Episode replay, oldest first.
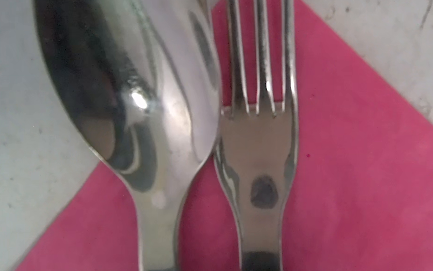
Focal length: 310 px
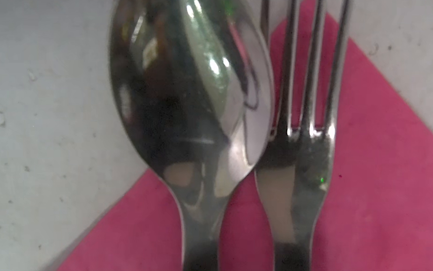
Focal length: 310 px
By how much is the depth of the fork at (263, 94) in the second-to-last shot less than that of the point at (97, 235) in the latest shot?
1.0 inches
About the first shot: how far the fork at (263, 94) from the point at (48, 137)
2.5 inches
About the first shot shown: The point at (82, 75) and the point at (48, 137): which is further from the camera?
the point at (48, 137)
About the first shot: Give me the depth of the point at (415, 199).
3.3 inches
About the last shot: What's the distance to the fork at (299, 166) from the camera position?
3.6 inches
